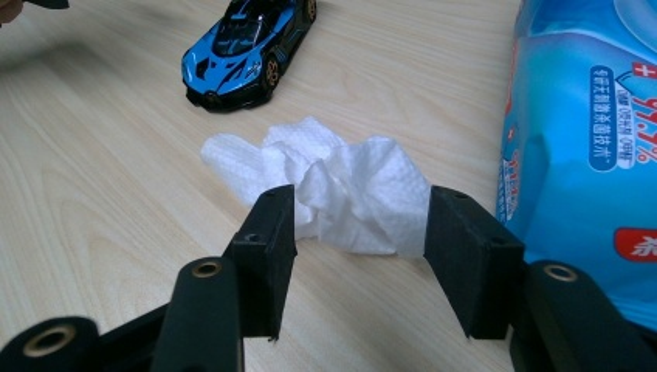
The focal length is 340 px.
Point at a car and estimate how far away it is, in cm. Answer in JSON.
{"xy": [236, 62], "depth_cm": 22.4}
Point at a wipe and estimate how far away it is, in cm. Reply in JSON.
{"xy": [361, 185], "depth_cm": 12.2}
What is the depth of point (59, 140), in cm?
23.8
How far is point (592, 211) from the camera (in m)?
0.091
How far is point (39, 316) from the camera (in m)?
0.157
